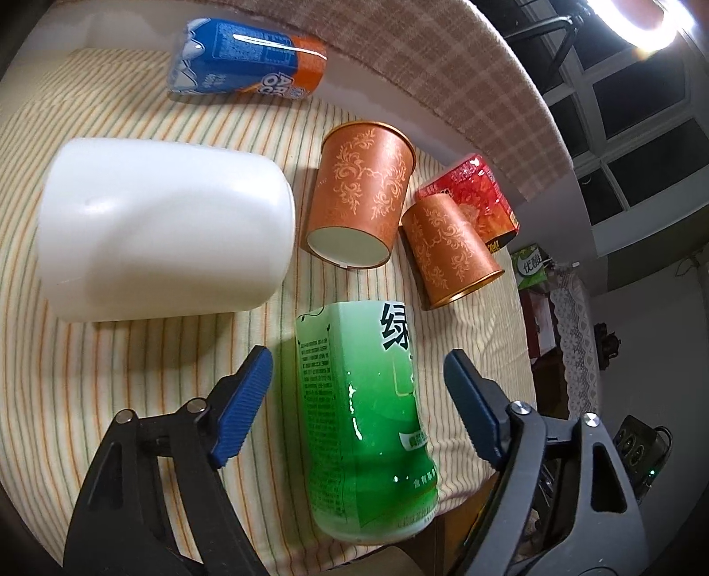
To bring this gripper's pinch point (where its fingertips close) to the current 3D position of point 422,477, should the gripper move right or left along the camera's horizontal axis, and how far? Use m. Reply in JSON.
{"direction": "right", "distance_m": 0.030}

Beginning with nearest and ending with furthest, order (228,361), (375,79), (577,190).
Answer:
(228,361)
(375,79)
(577,190)

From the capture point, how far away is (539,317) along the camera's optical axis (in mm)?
815

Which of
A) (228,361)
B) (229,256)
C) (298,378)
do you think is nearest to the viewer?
(229,256)

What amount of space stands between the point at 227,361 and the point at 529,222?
67.6 cm

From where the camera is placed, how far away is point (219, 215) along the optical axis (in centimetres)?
7.8

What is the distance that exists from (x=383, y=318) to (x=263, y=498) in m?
0.119

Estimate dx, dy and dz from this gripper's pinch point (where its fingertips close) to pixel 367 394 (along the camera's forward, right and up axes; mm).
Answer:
(-25, 5, -12)

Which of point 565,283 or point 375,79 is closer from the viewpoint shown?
point 375,79

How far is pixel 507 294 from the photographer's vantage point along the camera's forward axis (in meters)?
0.366

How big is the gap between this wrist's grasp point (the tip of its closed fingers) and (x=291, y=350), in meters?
0.041

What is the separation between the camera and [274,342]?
14.5 centimetres

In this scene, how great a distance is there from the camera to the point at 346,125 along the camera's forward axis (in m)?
0.166

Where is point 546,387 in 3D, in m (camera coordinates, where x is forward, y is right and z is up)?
(1.057, 0.976, -0.544)

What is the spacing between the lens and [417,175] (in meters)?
0.311

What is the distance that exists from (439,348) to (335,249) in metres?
0.132

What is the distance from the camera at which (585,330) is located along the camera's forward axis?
0.785 m

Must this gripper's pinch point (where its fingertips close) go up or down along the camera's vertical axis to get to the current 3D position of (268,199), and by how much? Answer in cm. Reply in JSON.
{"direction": "up", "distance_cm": 6.4}

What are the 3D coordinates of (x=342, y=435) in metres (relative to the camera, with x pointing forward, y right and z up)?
(0.100, -0.005, -0.064)

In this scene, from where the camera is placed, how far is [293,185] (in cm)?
18.9

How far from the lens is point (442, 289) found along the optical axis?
8.04 inches

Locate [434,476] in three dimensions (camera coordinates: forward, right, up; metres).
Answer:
(0.101, 0.038, -0.092)

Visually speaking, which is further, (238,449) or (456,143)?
(456,143)

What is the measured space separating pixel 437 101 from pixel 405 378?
11.89 inches

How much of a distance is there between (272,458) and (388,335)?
0.093 m

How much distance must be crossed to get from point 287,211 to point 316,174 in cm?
12.3
